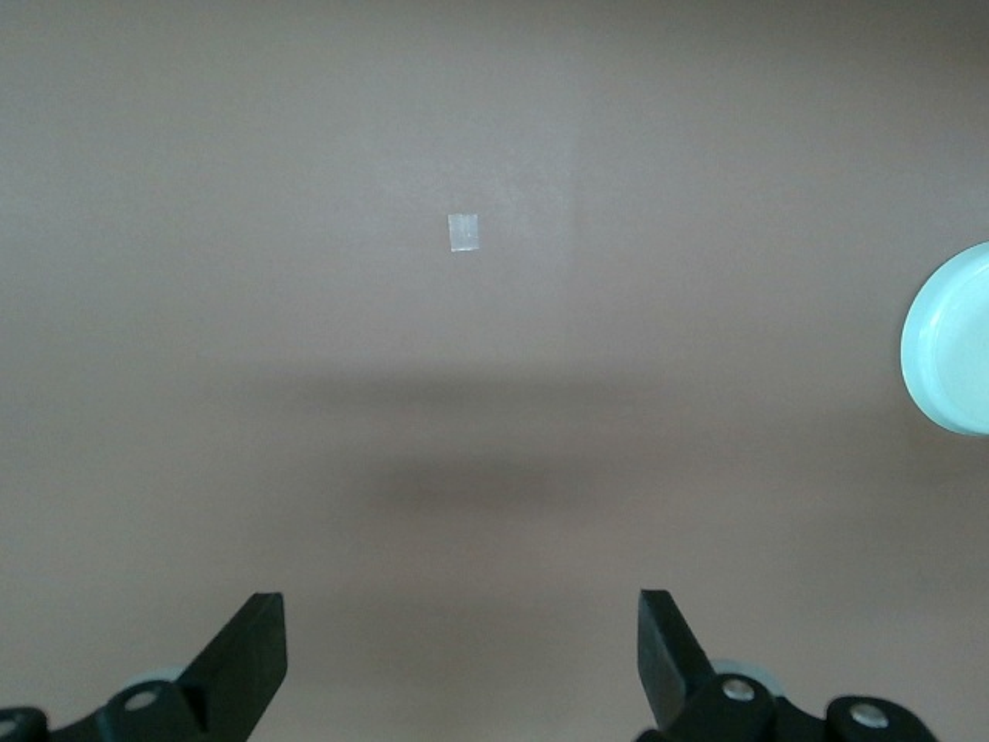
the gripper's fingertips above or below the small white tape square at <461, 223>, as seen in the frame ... below
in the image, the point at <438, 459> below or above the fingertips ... above
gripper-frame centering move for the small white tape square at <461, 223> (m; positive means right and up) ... -0.02, 0.16
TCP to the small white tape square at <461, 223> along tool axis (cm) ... 36
